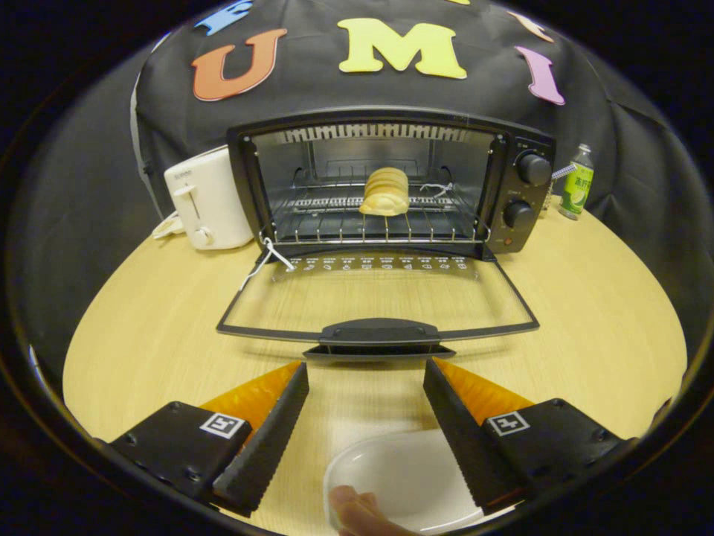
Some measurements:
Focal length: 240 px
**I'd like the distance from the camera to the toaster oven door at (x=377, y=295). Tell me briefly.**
It's 24.0 centimeters away.

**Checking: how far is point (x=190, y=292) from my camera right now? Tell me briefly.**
It's roughly 25.1 centimeters from the lens.

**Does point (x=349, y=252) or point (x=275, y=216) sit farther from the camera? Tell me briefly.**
Point (x=349, y=252) is deeper.

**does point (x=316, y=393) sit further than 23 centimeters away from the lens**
no

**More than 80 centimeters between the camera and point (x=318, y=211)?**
no

